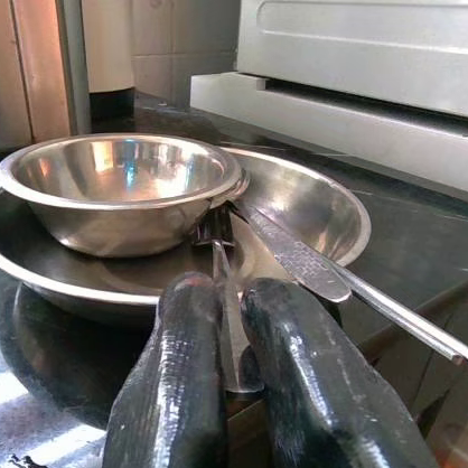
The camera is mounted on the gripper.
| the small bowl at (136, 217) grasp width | 93 mm |
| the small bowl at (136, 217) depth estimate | 189 mm |
